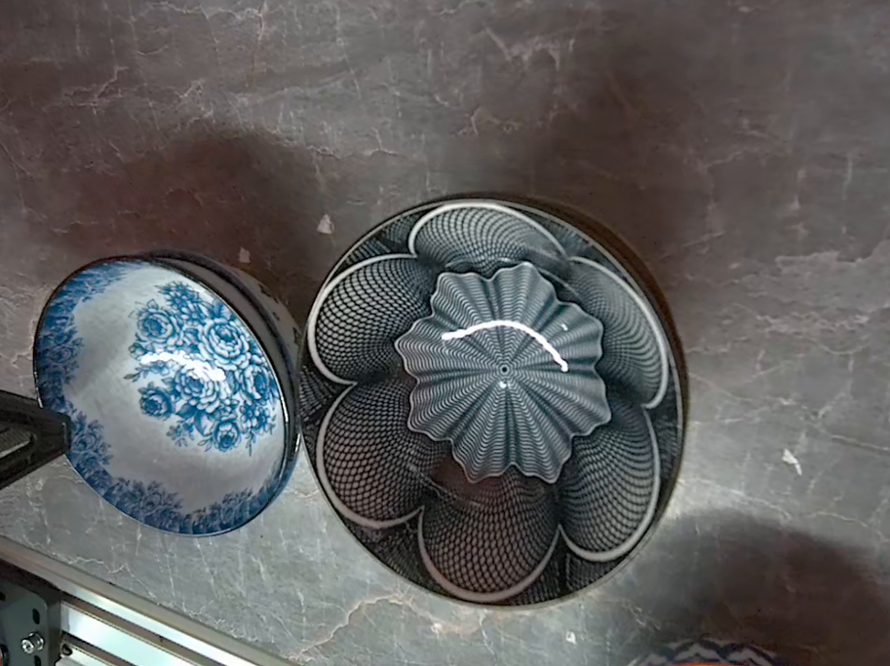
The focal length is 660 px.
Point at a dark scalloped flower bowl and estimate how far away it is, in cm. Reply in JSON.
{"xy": [494, 417], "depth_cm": 23.4}
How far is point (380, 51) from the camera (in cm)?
28.0
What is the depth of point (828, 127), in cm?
23.2
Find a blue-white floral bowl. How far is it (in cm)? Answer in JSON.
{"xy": [163, 359], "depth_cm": 29.2}
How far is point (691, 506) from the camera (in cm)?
28.0
